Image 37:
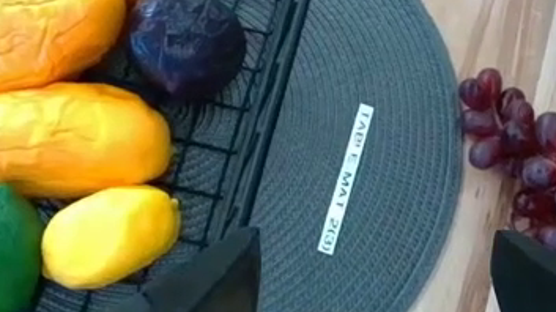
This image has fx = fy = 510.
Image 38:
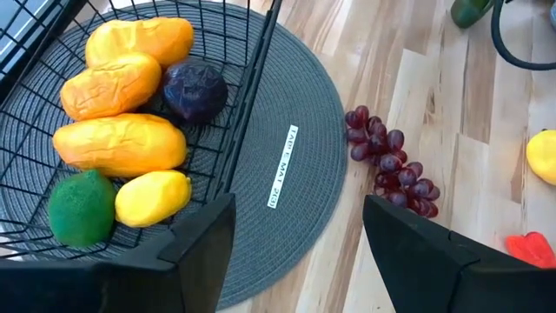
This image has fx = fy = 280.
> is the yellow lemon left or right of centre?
left
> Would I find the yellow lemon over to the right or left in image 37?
left
